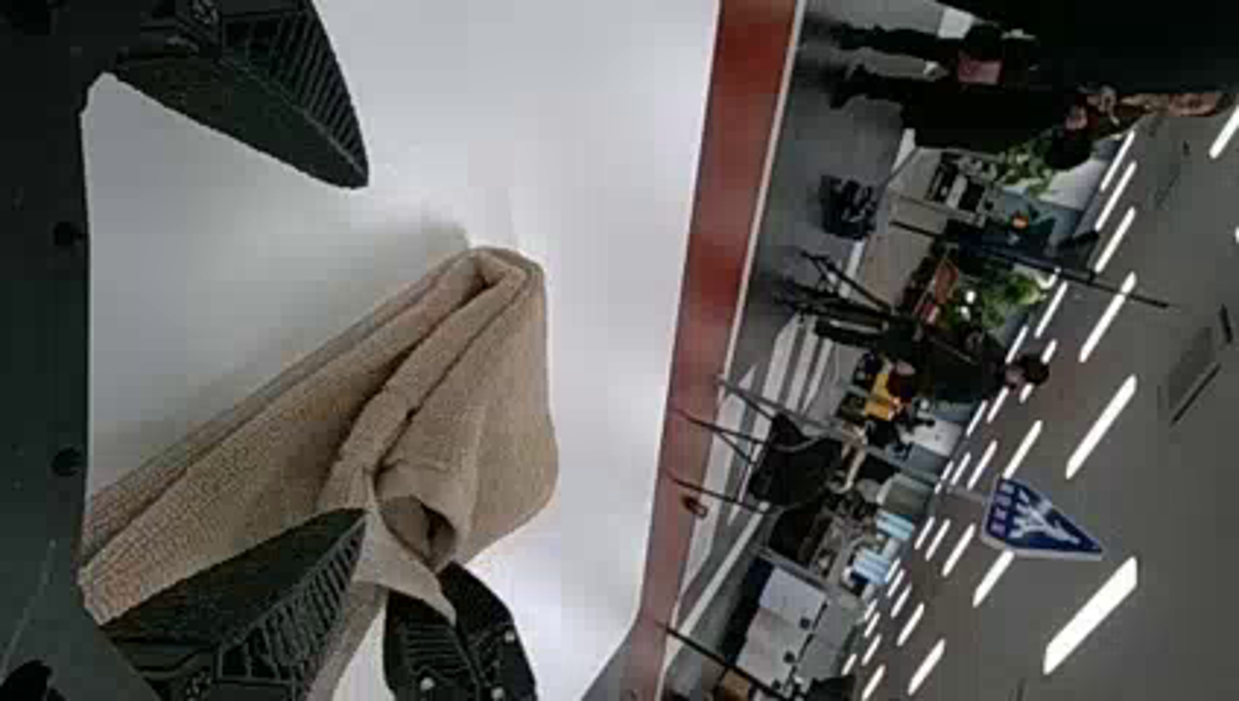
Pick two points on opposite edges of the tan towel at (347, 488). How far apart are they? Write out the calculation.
Real span ≈ 10.9 cm
Endpoints: (275, 380), (419, 596)
Apparent span = √((419 - 275)² + (596 - 380)²) = 260 px
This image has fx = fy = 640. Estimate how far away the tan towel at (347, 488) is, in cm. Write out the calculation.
Depth = focal length · real span / apparent span = 640 · 10.9 / 260 = 26.8 cm
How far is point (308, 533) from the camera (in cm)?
17.1
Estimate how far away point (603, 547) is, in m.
0.667
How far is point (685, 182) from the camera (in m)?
0.494
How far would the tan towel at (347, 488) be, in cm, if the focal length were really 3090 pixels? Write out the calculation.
Depth = focal length · real span / apparent span = 3090 · 10.9 / 260 = 129.5 cm
